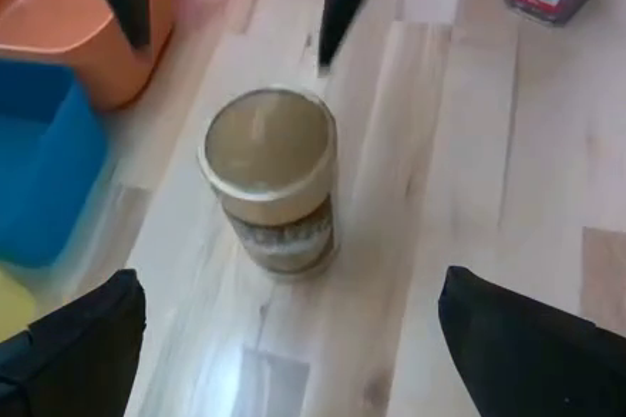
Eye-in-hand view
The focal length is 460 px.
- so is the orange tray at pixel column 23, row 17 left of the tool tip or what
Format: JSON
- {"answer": true}
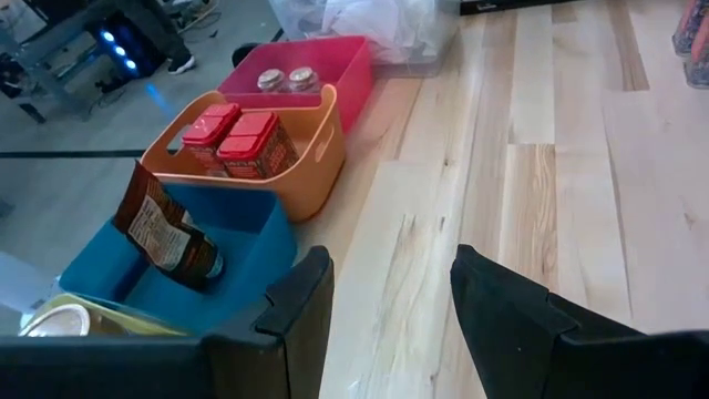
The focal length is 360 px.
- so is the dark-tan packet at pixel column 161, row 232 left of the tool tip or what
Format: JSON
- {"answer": true}
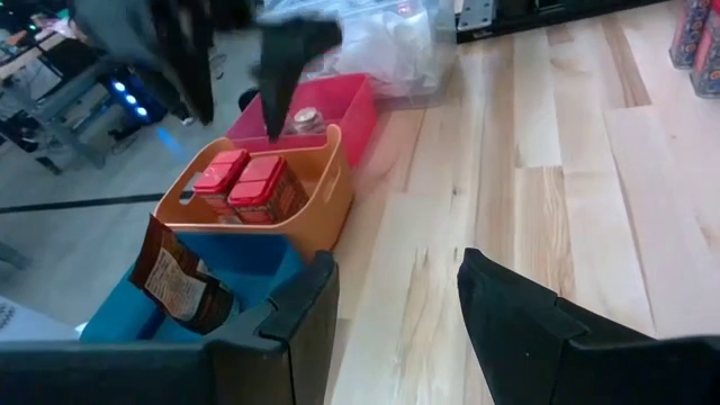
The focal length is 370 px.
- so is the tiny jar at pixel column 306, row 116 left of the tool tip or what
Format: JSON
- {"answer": true}
